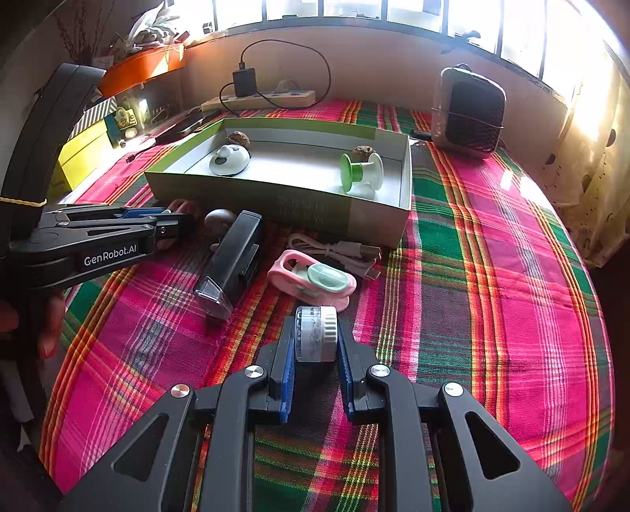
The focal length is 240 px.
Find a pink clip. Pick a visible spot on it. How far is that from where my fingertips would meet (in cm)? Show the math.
Where the fingertips would meet: pixel (315, 330), depth ≈ 12.9 cm
Pink clip: pixel (314, 285), depth ≈ 12.6 cm
Forward = object depth − fingertip depth = 12.6 − 12.9 = -0.3 cm
Right of the fingertips ≈ -0.1 cm
Down from the fingertips ≈ -2.6 cm
Straight-line distance = √(forward² + right² + down²) = √((-0.3)² + (-0.1)² + (-2.6)²) = 2.6 cm
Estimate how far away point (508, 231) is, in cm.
18.1
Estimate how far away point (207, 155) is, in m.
0.27
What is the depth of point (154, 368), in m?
0.11
